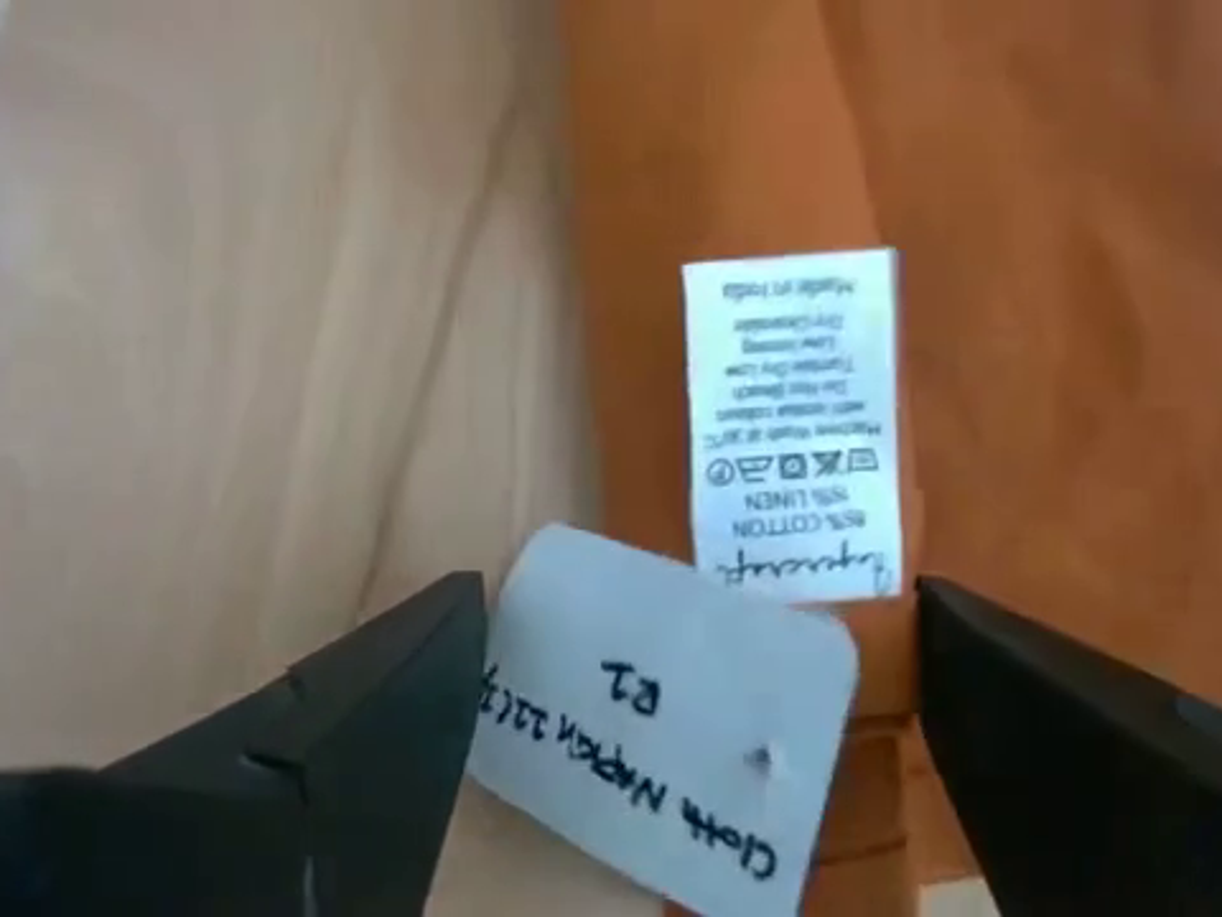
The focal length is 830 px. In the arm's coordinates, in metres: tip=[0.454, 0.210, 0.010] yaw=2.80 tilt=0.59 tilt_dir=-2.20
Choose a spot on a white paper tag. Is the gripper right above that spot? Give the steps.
White paper tag: at (673, 739)
Spot straight below the gripper: (704, 600)
Gap right in the image ≈ -0.007 m
Gap up in the image ≈ -0.015 m
Image right, in the arm's axes = (cos(yaw), sin(yaw)) = (cos(2.80), sin(2.80)) = (-0.942, 0.335)
Image up, in the arm's axes = (-sin(yaw), cos(yaw)) = (-0.335, -0.942)
Move = gap right * image right + gap up * image up = -0.007 * (-0.942, 0.335) + (-0.015) * (-0.335, -0.942) = (0.012, 0.012) m
Target = tip + move = (0.454, 0.210) + (0.012, 0.012) = (0.466, 0.222) m
Distance to move = sqrt(0.012^2 + 0.012^2) = 0.017 m
Lined up (within 0.02 m)? 0.017 < 0.02, so yes
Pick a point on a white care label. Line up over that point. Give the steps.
White care label: at (790, 419)
Spot straight below the gripper: (704, 600)
Gap right in the image ≈ 0.008 m
Gap up in the image ≈ 0.022 m
Image right, in the arm's axes = (cos(yaw), sin(yaw)) = (cos(2.80), sin(2.80)) = (-0.942, 0.335)
Image up, in the arm's axes = (-sin(yaw), cos(yaw)) = (-0.335, -0.942)
Move = gap right * image right + gap up * image up = 0.008 * (-0.942, 0.335) + 0.022 * (-0.335, -0.942) = (-0.015, -0.018) m
Target = tip + move = (0.454, 0.210) + (-0.015, -0.018) = (0.439, 0.192) m
Distance to move = sqrt((-0.015)^2 + (-0.018)^2) = 0.023 m
Lined up already (within 0.02 m)? 0.023 >= 0.02, so no
